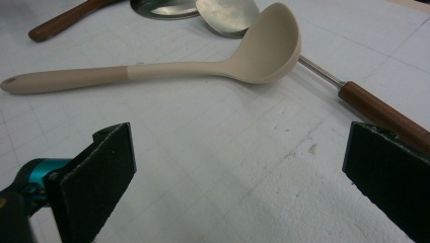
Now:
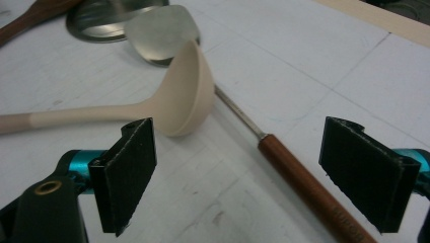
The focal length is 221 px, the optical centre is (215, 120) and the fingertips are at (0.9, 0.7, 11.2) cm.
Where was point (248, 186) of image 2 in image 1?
[333, 125]
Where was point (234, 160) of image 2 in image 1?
[316, 107]
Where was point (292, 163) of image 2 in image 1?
[375, 102]
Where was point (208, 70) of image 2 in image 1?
[298, 27]
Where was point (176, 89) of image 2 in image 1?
[260, 47]
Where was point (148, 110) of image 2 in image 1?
[230, 68]
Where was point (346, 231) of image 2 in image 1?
out of view
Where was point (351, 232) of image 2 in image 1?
out of view
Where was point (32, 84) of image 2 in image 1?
[112, 50]
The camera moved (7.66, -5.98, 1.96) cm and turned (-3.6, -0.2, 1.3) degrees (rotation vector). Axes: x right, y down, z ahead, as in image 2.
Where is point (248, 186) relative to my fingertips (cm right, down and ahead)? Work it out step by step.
In image 1: (333, 125)
Lens distortion: small
With the camera's turn undone = (333, 125) rotated by (3.6, 0.2, -1.3) degrees = (334, 108)
Shift in x = 334 - 248 = 86 px
Pixels from centre = 334 - 215 = 119 px
Depth = (focal length * move right - pixels from centre * move ahead) / shift = (221 * 7.66 - 119 * 1.96) / 86 = (1692.86 - 233.24) / 86 = 1459.62 / 86 = 17.0 cm
Right of the camera = (x - centre x) * depth / focal length = (248 - 215) * 17.0 / 221 = 2.5 cm
Down from the camera = (y - centre y) * depth / focal length = (186 - 120) * 17.0 / 221 = 5.1 cm
Offset = (right, down, depth) - fingertips = (2.5, 5.1, 17.0) - (0.9, 0.7, 11.2) = (1.6, 4.4, 5.8) cm
Between the fingers? no
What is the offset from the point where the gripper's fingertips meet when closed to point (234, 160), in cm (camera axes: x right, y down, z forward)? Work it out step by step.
In image 1: (316, 107)
Lens distortion: small
With the camera's turn undone = (316, 107) rotated by (3.6, 0.2, -1.3) degrees = (317, 91)
Shift in x = 317 - 234 = 83 px
Pixels from centre = 317 - 215 = 102 px
Depth = (focal length * move right - pixels from centre * move ahead) / shift = (221 * 7.66 - 102 * 1.96) / 83 = (1692.86 - 199.92) / 83 = 1492.94 / 83 = 18.0 cm
Right of the camera = (x - centre x) * depth / focal length = (234 - 215) * 18.0 / 221 = 1.5 cm
Down from the camera = (y - centre y) * depth / focal length = (160 - 120) * 18.0 / 221 = 3.3 cm
Offset = (right, down, depth) - fingertips = (1.5, 3.3, 18.0) - (0.9, 0.7, 11.2) = (0.6, 2.6, 6.8) cm
Between the fingers? no
